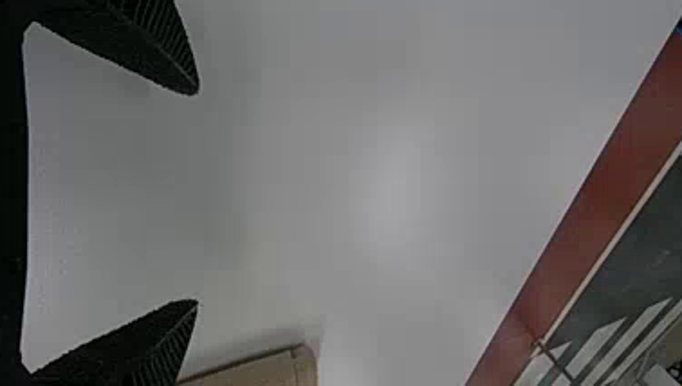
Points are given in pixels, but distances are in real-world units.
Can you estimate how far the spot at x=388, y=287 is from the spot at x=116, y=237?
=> 237 millimetres
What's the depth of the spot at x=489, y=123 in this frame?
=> 300 millimetres
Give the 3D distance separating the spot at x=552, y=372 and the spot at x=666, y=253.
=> 1623 millimetres
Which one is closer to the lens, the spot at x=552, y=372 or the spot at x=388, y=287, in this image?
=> The spot at x=388, y=287
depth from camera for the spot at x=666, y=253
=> 3283 millimetres
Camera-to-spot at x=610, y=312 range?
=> 3590 millimetres
